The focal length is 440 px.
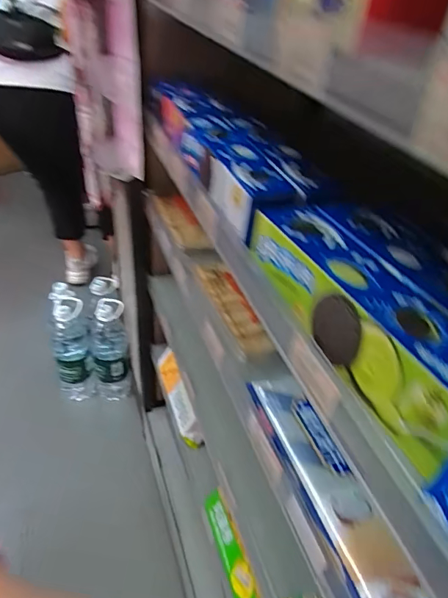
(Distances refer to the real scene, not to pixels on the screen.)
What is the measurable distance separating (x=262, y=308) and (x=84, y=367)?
3.331ft

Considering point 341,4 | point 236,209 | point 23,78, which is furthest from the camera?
point 23,78

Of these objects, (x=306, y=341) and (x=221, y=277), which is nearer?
(x=306, y=341)

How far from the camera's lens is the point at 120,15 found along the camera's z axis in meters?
0.563

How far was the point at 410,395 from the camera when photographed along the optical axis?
0.764 ft

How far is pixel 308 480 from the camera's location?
343 millimetres

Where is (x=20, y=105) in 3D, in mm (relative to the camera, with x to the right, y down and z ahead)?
(-534, -507, 1143)

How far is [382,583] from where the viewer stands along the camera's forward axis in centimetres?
28.8

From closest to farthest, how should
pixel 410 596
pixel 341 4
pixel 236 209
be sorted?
pixel 341 4 → pixel 410 596 → pixel 236 209

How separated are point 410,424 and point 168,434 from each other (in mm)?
966

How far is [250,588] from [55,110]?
1117 millimetres

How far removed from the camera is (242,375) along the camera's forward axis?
18.23 inches

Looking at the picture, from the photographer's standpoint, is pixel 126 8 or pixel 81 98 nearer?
pixel 126 8

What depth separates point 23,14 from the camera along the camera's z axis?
1.070 m

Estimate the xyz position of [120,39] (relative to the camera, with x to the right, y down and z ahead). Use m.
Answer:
(-0.140, -0.351, 0.591)

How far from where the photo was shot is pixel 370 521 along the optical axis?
1.069 feet

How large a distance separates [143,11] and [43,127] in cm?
74.6

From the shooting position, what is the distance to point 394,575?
292 millimetres

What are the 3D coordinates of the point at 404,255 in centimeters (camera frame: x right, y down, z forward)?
(12.8, -3.1, 31.0)

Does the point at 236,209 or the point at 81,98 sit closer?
the point at 236,209

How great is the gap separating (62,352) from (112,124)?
73.0 centimetres

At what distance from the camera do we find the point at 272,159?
1.412 feet

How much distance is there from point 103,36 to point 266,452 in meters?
0.598
